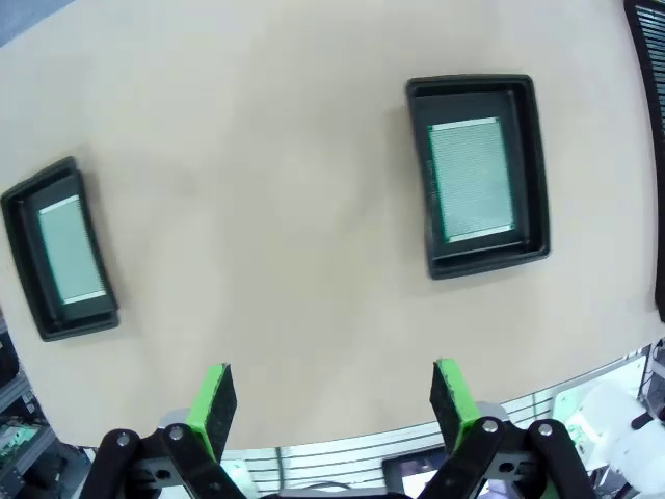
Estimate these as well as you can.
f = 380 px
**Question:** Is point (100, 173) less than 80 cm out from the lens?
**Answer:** yes

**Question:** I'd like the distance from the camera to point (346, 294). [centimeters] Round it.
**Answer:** about 38 cm

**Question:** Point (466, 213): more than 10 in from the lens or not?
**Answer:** yes

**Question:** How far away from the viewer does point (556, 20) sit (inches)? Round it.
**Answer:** about 13 in

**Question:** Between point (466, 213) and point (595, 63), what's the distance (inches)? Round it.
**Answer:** about 10 in

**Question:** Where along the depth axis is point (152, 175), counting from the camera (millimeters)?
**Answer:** about 350 mm

